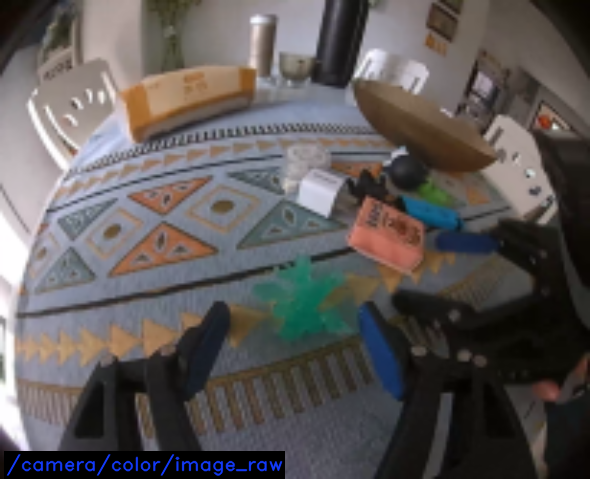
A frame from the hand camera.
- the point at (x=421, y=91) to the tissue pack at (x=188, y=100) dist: 0.73 m.
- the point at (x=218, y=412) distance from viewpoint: 0.09 m.
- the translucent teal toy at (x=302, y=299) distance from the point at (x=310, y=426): 0.07 m.
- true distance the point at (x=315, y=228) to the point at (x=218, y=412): 0.14 m.
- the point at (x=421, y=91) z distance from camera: 0.54 m.
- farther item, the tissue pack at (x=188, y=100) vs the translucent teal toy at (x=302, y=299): The tissue pack.
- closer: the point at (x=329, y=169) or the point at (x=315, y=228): The point at (x=315, y=228).
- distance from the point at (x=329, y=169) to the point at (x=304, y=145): 0.04 m.
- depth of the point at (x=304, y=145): 0.22 m.
